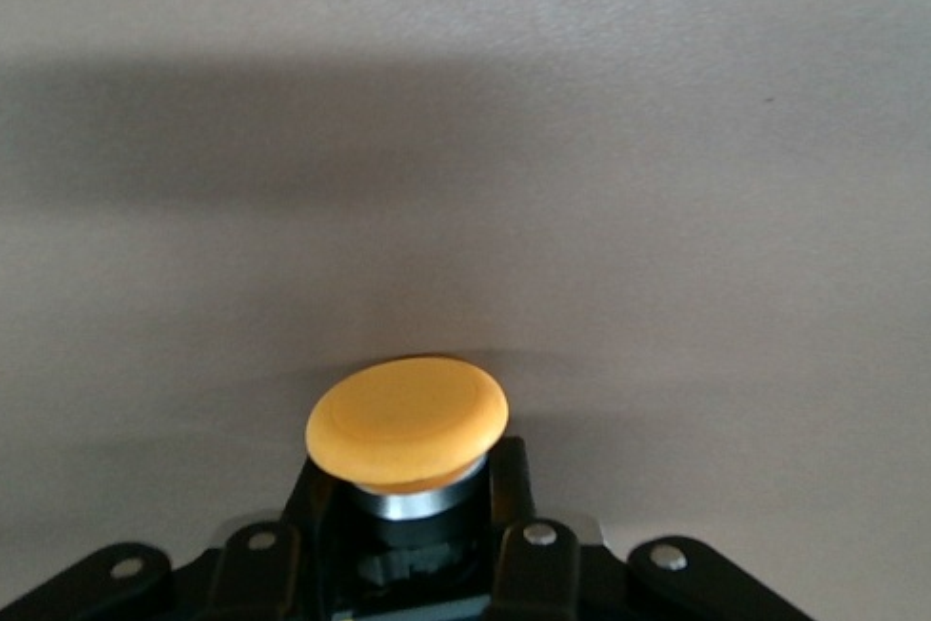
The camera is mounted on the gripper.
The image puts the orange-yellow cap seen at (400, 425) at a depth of 13.6cm.
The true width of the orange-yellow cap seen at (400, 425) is 3.7cm.
